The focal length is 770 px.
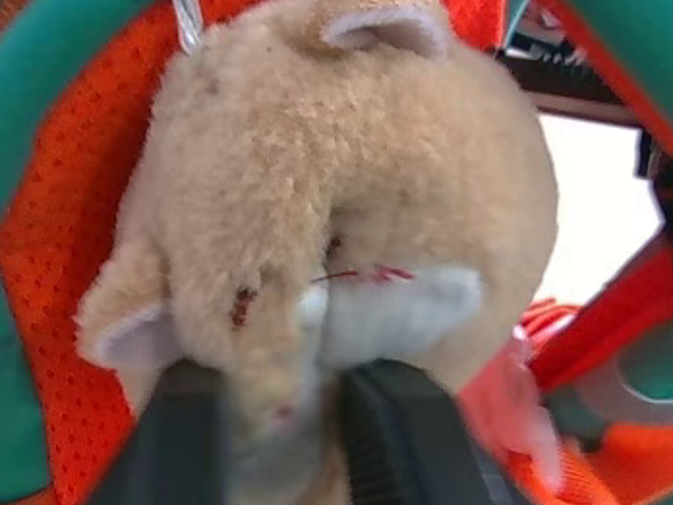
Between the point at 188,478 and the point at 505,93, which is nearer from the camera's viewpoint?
the point at 188,478

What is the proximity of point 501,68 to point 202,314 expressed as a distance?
5.1 cm

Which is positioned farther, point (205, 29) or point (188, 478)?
point (205, 29)

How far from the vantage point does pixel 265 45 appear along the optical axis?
8.4 centimetres

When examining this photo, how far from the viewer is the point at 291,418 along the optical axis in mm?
90

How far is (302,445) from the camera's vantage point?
0.094m

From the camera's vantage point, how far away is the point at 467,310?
3.80 inches

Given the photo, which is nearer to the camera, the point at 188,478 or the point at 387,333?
the point at 188,478

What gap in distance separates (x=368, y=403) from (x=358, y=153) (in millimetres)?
27

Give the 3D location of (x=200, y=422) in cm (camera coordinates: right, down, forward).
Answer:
(-1.3, 1.6, 7.2)

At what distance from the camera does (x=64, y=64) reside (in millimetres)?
90

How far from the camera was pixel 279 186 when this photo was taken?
80mm

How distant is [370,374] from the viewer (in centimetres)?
8.7

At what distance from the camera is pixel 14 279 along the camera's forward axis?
10.0 cm

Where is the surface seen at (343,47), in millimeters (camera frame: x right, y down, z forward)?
(0, -22, 86)

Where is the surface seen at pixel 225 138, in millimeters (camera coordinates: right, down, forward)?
(-12, -12, 82)

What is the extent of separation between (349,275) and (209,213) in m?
0.017

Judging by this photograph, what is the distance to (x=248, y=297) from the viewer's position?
8.2 cm

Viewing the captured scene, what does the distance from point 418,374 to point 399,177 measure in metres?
0.022

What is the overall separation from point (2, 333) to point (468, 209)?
0.214 feet
